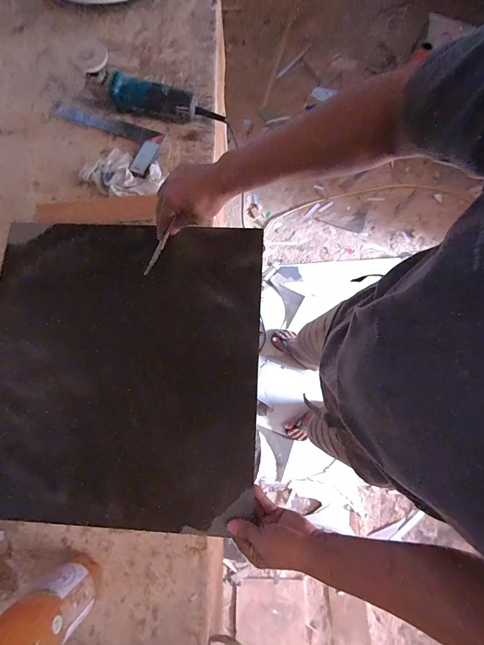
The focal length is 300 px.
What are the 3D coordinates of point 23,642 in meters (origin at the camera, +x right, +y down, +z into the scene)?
(-0.267, 0.390, 0.370)

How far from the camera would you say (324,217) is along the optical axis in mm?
1494

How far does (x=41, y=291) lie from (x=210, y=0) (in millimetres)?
832

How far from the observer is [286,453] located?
1.27 meters

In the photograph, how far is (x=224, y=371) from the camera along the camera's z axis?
571mm

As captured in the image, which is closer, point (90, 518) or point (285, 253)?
point (90, 518)

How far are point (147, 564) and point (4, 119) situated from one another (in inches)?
39.95

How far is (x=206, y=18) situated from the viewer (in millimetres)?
759

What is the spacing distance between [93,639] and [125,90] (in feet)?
3.35

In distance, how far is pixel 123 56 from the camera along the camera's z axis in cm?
70.5

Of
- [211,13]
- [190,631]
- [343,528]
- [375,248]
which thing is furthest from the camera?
[375,248]

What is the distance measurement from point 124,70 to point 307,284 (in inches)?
39.00

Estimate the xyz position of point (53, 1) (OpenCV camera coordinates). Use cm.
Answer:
(-46.9, -79.8, 75.4)

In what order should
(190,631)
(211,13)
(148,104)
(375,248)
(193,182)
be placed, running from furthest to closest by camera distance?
(375,248) > (211,13) > (148,104) > (190,631) > (193,182)

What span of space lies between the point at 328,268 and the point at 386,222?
1.260 ft

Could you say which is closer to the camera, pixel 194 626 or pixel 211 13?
pixel 194 626

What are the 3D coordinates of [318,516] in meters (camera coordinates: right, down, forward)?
(0.302, 0.770, 1.202)

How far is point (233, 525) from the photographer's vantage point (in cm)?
48.2

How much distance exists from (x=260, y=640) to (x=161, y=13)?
1927 mm

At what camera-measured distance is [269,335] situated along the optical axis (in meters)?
1.36

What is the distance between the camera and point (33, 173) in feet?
2.27

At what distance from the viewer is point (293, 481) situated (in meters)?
1.24

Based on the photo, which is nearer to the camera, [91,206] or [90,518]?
[90,518]
